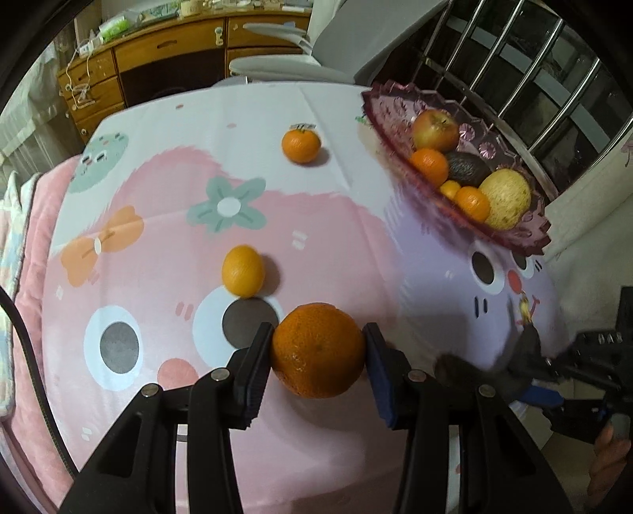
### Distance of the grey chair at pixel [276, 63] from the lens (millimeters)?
~307 mm.

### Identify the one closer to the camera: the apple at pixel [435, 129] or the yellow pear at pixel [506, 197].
The yellow pear.

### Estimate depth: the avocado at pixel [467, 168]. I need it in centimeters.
~22.1 cm.

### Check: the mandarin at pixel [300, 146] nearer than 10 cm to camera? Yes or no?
No.

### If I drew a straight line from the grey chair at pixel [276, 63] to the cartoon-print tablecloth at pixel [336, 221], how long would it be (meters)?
~0.337 m.

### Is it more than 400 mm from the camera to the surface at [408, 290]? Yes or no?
No.

